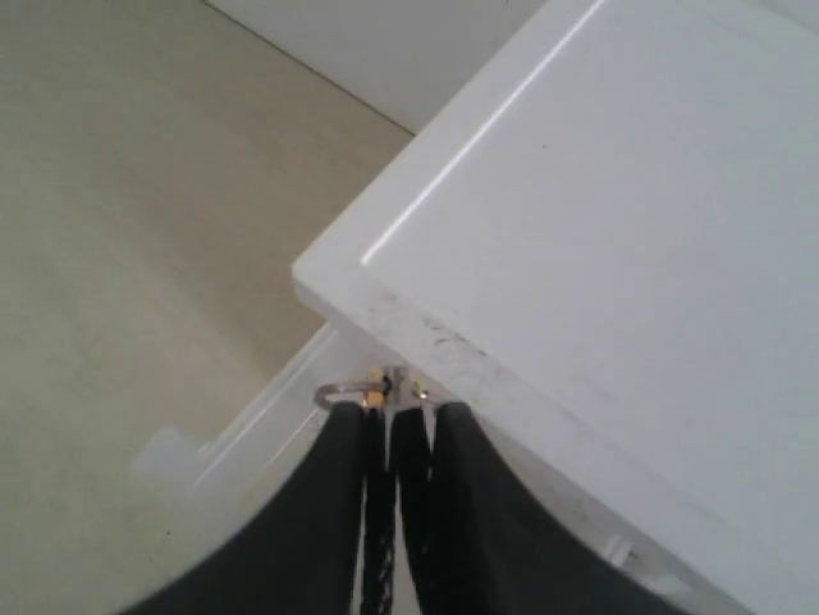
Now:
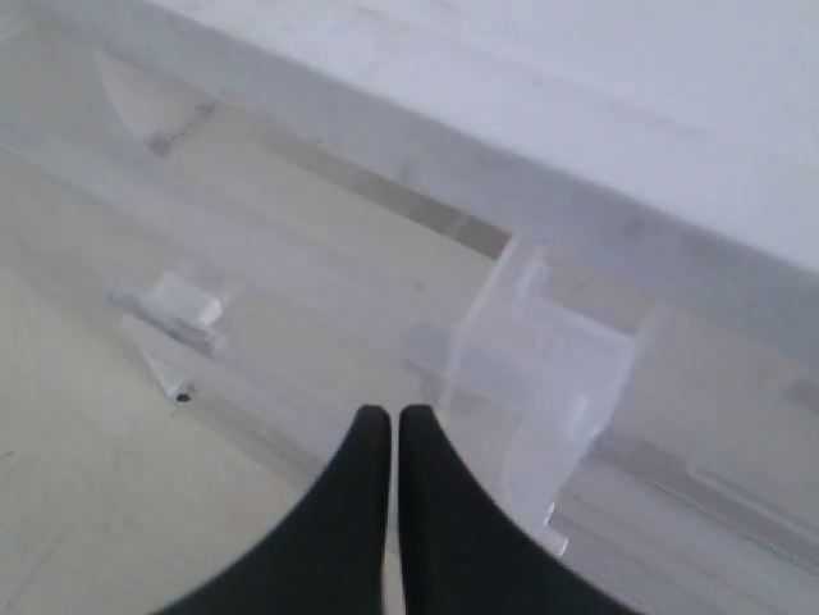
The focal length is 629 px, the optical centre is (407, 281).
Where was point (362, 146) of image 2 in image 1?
[558, 484]
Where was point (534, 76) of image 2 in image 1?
[651, 467]
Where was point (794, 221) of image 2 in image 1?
[762, 585]
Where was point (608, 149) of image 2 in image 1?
[685, 530]
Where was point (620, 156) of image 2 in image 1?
[690, 536]
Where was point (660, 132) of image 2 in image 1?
[711, 517]
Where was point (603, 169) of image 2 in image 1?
[682, 545]
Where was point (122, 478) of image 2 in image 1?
hidden
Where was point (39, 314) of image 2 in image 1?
[224, 352]
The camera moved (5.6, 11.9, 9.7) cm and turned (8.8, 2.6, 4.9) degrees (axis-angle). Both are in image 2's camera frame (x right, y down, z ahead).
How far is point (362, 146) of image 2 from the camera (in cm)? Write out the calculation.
Same point in image 1: (558, 484)
Lens distortion: small
With the camera's turn undone = (558, 484) rotated by (-8.8, -2.6, -4.9) degrees = (558, 581)
Parallax in y = 581 - 146 = 435 px
Pixels from centre = 581 - 281 = 300 px
Depth = (focal length · move down - pixels from centre · move ahead) / parallax = (629 · 11.9 - 300 · 9.7) / 435 = (7485.1 - 2910) / 435 = 4575.1 / 435 = 10.5 cm
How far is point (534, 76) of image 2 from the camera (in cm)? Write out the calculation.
Same point in image 1: (651, 467)
Lens distortion: small
With the camera's turn undone = (651, 467) rotated by (-8.8, -2.6, -4.9) degrees = (651, 552)
Parallax in y = 552 - 76 = 476 px
Pixels from centre = 552 - 281 = 271 px
Depth = (focal length · move down - pixels from centre · move ahead) / parallax = (629 · 11.9 - 271 · 9.7) / 476 = (7485.1 - 2628.7) / 476 = 4856.4 / 476 = 10.2 cm
